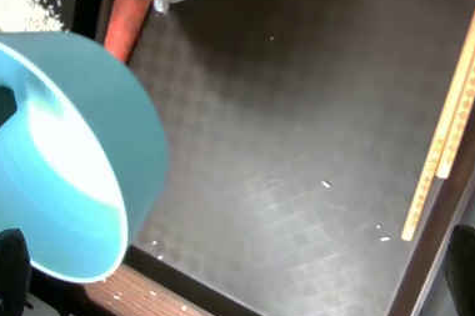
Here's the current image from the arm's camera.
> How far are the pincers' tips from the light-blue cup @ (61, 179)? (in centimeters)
About 17.8 cm
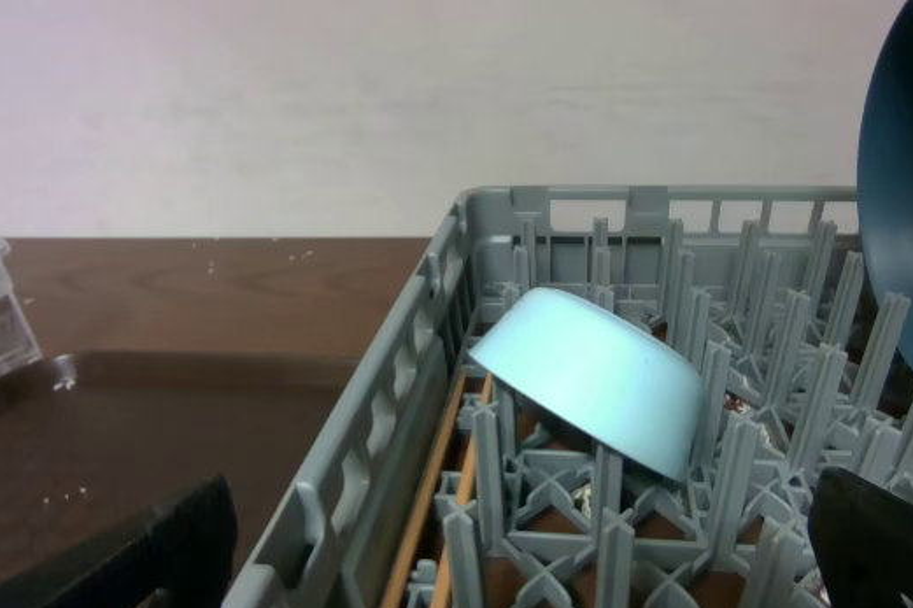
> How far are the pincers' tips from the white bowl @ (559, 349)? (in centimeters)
About 14.3 cm
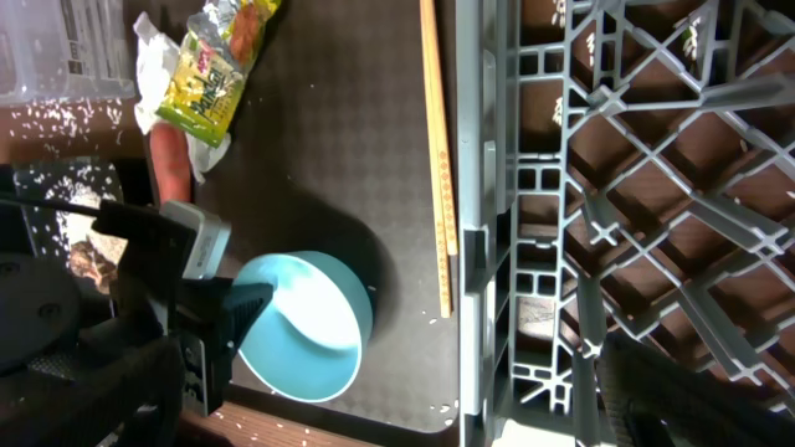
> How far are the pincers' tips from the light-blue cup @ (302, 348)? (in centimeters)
About 27.8 cm
